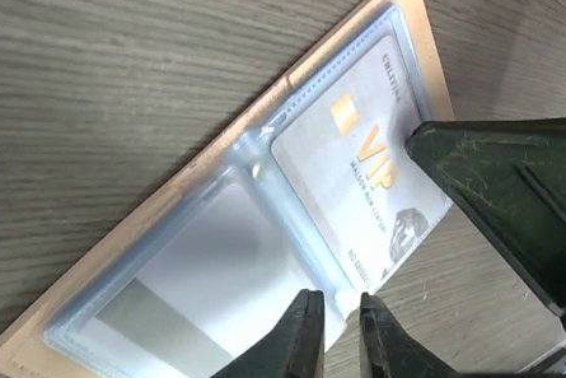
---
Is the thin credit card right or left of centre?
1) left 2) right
2
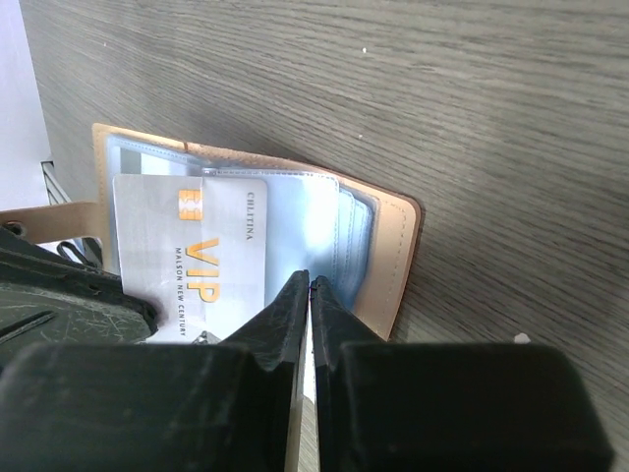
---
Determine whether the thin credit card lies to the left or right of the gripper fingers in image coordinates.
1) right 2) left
2
